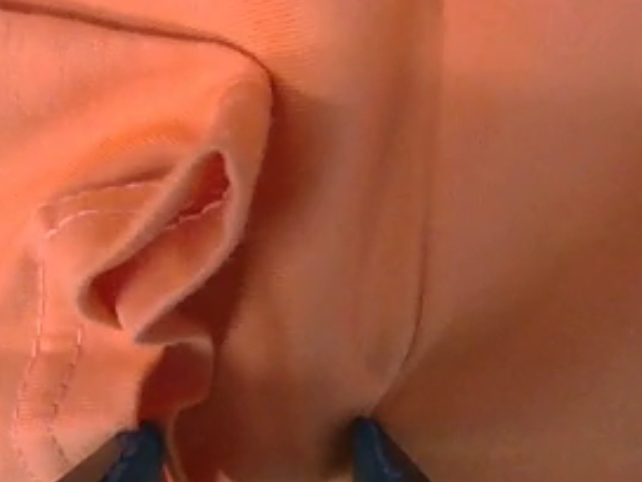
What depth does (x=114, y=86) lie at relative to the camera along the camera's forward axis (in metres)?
0.128

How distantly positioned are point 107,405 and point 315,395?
32mm

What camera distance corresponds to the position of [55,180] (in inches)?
5.32

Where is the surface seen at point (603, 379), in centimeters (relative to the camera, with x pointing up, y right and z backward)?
(-2.0, 4.0, -13.2)

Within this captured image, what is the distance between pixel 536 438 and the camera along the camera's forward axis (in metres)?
0.137

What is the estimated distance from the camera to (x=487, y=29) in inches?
4.69

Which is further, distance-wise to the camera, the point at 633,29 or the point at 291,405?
the point at 291,405

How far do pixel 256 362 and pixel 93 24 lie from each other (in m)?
0.052

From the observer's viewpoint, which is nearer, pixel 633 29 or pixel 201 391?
pixel 633 29

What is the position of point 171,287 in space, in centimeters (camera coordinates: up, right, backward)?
(-0.7, -2.1, -12.9)

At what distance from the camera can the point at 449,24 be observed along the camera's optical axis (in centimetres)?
12.0

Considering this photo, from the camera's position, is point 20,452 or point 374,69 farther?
point 20,452

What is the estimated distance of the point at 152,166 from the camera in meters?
0.128

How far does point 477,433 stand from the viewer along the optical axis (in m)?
0.139

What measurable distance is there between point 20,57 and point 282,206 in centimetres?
4.2

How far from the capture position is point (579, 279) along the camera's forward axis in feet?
0.419

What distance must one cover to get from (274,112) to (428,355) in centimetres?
4.2

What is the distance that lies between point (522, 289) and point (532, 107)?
0.082 ft

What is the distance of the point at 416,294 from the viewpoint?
13.2 centimetres

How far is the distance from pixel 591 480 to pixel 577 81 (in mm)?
59

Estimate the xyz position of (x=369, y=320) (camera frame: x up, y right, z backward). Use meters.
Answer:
(-0.012, 0.007, -0.133)
